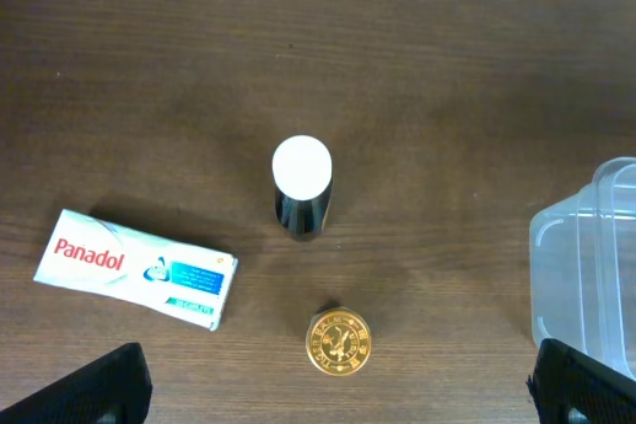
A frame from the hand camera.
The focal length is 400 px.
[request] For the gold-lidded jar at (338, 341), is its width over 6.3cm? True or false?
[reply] false
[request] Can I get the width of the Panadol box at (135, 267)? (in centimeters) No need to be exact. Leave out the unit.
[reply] 5
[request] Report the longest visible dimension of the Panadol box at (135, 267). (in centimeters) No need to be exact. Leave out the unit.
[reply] 12
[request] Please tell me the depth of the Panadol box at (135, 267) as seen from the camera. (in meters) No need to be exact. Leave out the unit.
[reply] 0.26
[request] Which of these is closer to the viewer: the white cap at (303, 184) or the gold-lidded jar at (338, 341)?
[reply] white cap
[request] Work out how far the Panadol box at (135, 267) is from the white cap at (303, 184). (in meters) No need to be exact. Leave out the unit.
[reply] 0.14
